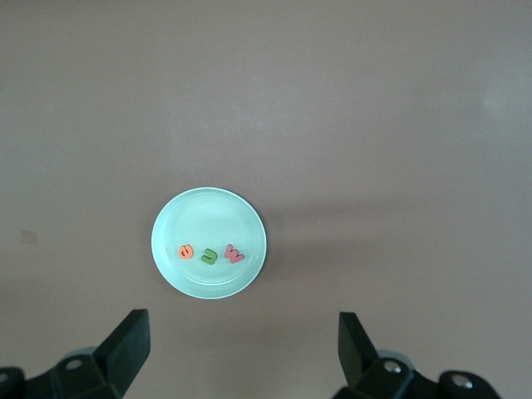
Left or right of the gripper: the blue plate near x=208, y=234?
Going by the photo, left.
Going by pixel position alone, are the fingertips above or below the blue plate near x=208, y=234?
In the picture, the fingertips are below the blue plate near x=208, y=234.
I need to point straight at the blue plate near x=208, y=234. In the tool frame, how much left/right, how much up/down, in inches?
You'd move 3.6 in to the left and 1.9 in down.
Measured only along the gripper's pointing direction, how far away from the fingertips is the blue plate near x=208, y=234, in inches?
16.0 in.
